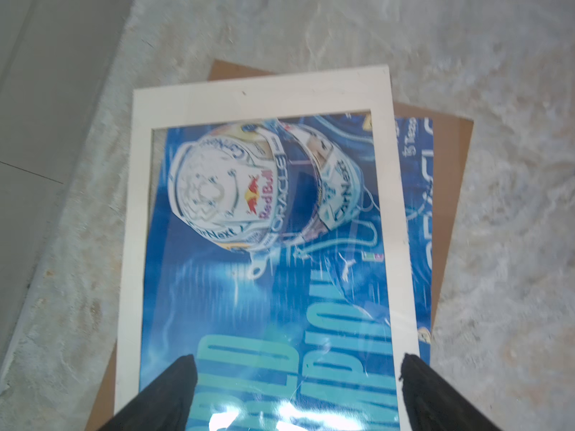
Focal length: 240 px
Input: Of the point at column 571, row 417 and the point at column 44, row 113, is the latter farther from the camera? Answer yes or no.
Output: Yes.
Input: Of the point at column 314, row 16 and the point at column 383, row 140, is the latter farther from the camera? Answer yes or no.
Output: No.
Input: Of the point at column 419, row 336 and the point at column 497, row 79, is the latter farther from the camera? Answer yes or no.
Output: Yes.
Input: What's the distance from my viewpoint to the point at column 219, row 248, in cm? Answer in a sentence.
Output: The camera sees the point at column 219, row 248 at a depth of 26.1 cm.
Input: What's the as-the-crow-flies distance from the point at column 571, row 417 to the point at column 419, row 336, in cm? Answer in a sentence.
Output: The distance of the point at column 571, row 417 from the point at column 419, row 336 is about 14.7 cm.
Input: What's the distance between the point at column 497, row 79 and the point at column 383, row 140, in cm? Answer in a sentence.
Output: The distance of the point at column 497, row 79 from the point at column 383, row 140 is about 14.5 cm.
